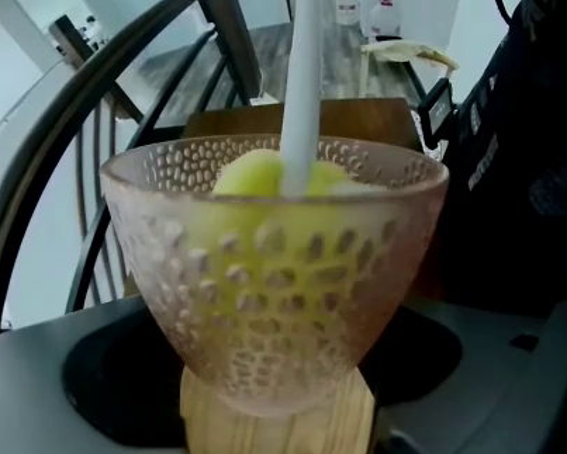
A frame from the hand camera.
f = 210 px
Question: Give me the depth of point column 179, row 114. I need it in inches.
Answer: 75.5 inches

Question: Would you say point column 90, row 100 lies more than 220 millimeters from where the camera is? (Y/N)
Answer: Y

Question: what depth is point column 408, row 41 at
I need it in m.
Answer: 0.593 meters

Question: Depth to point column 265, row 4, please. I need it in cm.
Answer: 195.9 centimeters

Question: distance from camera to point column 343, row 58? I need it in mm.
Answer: 1706 millimeters

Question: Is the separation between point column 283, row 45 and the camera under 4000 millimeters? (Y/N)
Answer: Y

